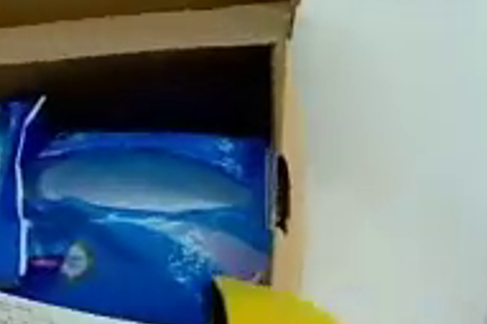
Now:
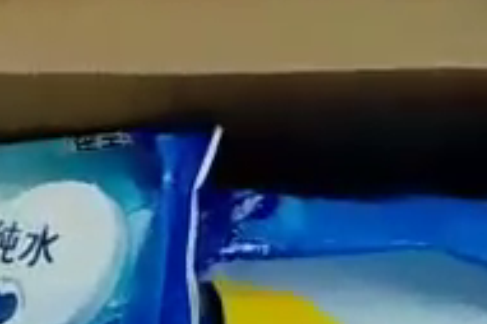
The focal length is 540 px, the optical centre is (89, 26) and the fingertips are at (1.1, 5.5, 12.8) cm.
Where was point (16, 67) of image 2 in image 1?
out of view
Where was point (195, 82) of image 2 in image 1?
[49, 69]
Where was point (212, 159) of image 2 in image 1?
[39, 109]
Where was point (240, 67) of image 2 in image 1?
[71, 56]
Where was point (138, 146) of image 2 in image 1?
[3, 111]
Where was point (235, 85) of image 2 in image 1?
[71, 71]
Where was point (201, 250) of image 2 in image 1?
[26, 156]
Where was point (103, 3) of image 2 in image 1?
[1, 37]
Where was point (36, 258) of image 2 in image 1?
out of view
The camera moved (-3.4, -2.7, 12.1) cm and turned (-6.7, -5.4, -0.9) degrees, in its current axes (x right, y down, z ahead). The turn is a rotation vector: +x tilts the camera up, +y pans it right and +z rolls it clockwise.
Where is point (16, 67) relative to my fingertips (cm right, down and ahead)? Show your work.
Same point in image 1: out of view, so can't triangulate
Depth: about 18.2 cm
Right of the camera = (x - centre x) * depth / focal length = (16 - 89) * 18.2 / 540 = -2.5 cm
Down from the camera = (y - centre y) * depth / focal length = (67 - 26) * 18.2 / 540 = 1.4 cm
Offset = (right, down, depth) - fingertips = (-2.5, 1.4, 18.2) - (1.1, 5.5, 12.8) = (-3.6, -4.1, 5.4) cm
Between the fingers? no
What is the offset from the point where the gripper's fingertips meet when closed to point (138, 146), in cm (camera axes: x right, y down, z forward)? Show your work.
Same point in image 1: (3, 111)
Lens distortion: small
Without the rotation = (3, 111) rotated by (6.7, 5.4, 0.9) degrees = (54, 46)
Disparity in y = 46 - 146 = -100 px
Pixels from centre = 46 - 26 = 20 px
Depth = (focal length * move down - pixels from centre * move ahead) / disparity = (540 * (-2.7) - 20 * 12.1) / (-100) = (-1458 - 242) / (-100) = -1700 / (-100) = 17.0 cm
Right of the camera = (x - centre x) * depth / focal length = (138 - 89) * 17.0 / 540 = 1.5 cm
Down from the camera = (y - centre y) * depth / focal length = (146 - 26) * 17.0 / 540 = 3.8 cm
Offset = (right, down, depth) - fingertips = (1.5, 3.8, 17.0) - (1.1, 5.5, 12.8) = (0.4, -1.7, 4.2) cm
Between the fingers? no
